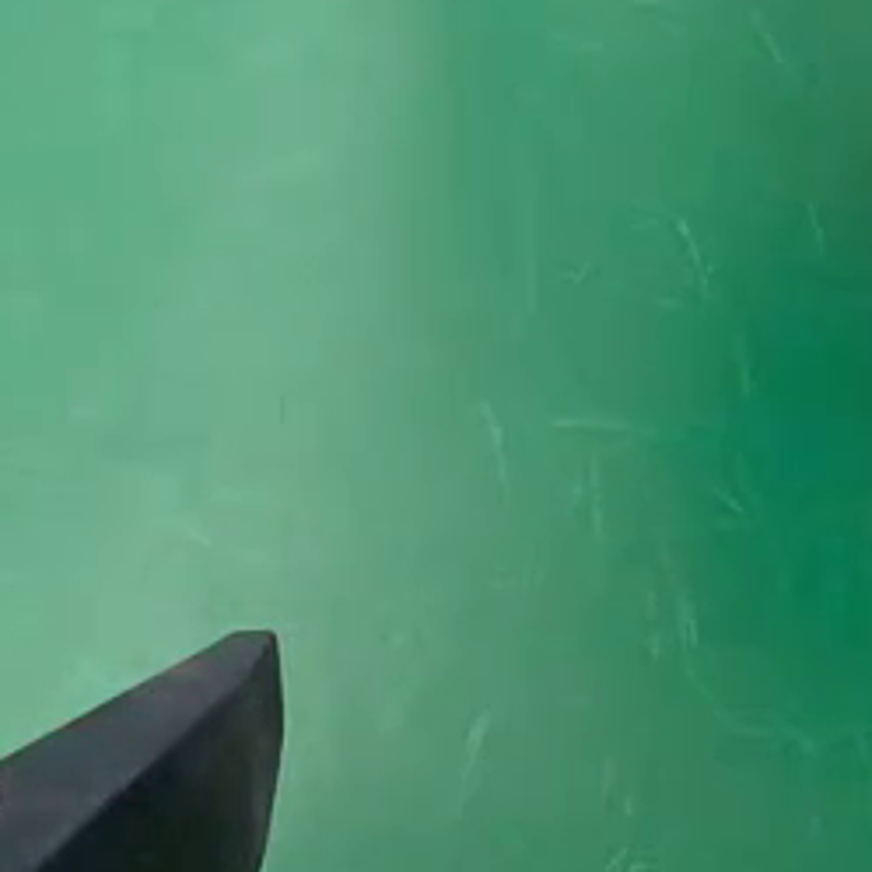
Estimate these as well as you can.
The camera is 237 millimetres above the table.
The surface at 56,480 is 0 millimetres above the table.
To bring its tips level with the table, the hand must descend 132 millimetres.
